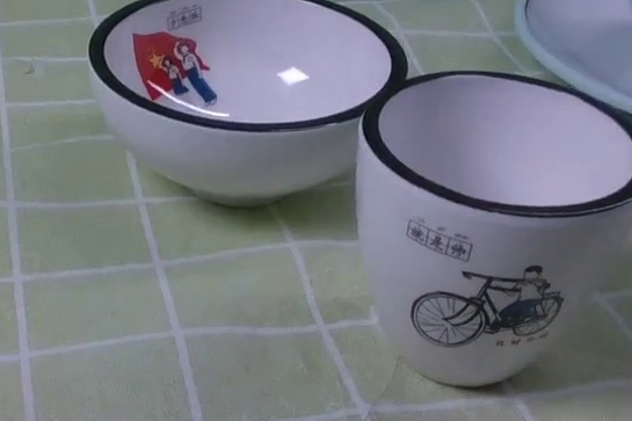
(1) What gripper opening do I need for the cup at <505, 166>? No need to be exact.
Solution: 7 cm
